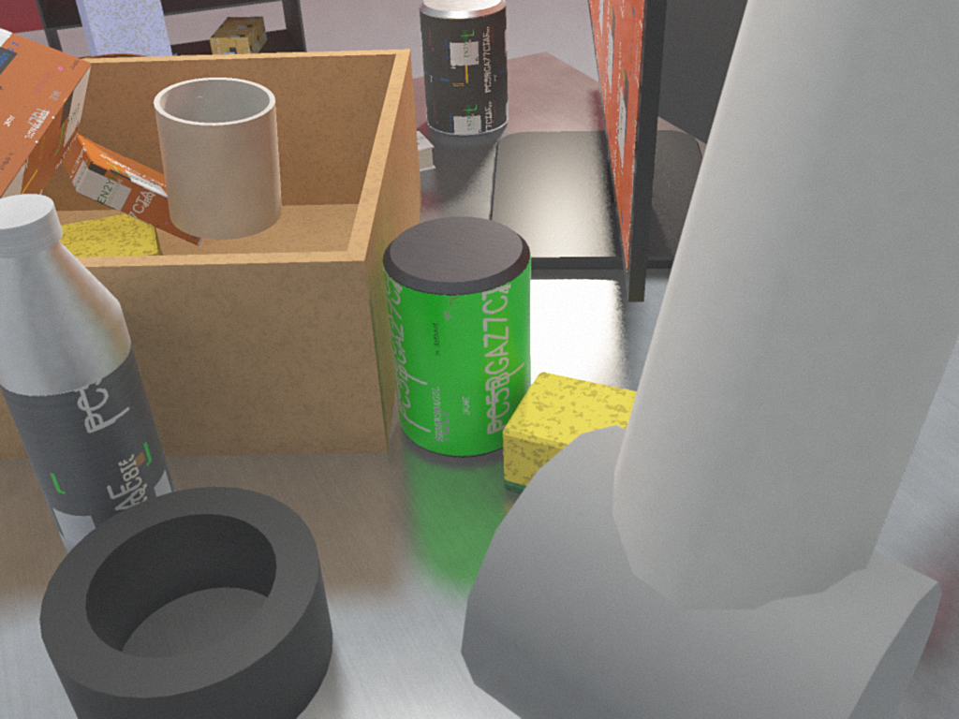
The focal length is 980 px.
Can you tell how far the spot at pixel column 305, row 344 is from the camera in inches? Answer in JSON.
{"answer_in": 19.3}
whether the can near column 464, row 66 is farther from the viewer than the spot at pixel column 174, row 287
Answer in JSON.
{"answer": true}
Is the mug near column 220, row 157 out past 45 in from the camera? Answer in JSON.
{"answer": false}
Guess how far the spot at pixel column 126, row 65 is from the lens. Use inches. Answer in JSON.
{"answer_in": 27.8}
If I drew a straight line from the can near column 464, row 66 to the mug near column 220, row 157, how long would it be in inches? Answer in JSON.
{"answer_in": 12.1}
